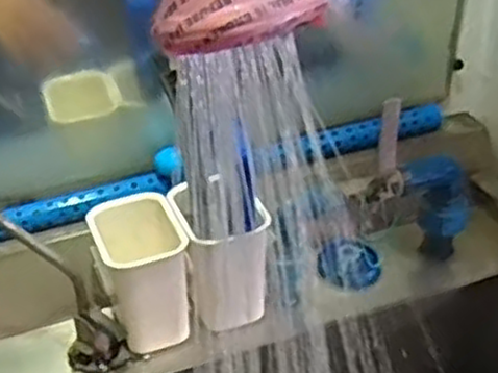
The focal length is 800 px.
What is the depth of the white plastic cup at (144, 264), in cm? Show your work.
Edges: (120, 198), (177, 345)
Actual span ~ 13.7 cm
Apparent span = sqrt((177 - 120)**2 + (345 - 198)**2) = 158 px
Distance = focal length * actual span / apparent span = 800 * 13.7 / 158 = 69.4 cm
